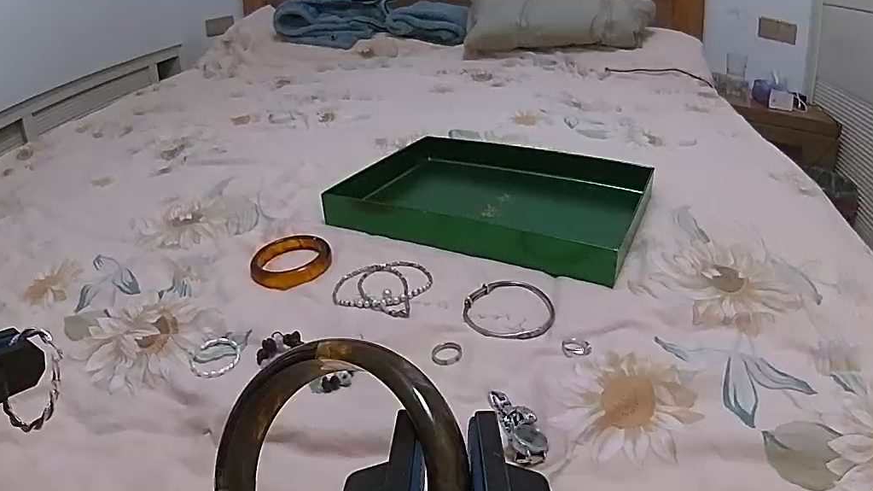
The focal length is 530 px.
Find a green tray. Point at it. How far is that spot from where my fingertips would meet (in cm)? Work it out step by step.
Where the fingertips would meet: pixel (450, 433), depth: about 12.9 cm
Green tray: pixel (535, 208), depth: about 54.5 cm
Forward = object depth - fingertip depth = 54.5 - 12.9 = 41.6 cm
Right of the fingertips: about 9.3 cm
Down from the fingertips: about -12.0 cm
Distance = sqrt(forward^2 + right^2 + down^2) = sqrt(41.6^2 + 9.3^2 + (-12.0)^2) = 44.3 cm
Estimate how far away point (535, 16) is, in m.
1.324
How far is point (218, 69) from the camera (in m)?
1.575
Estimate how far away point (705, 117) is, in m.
0.913
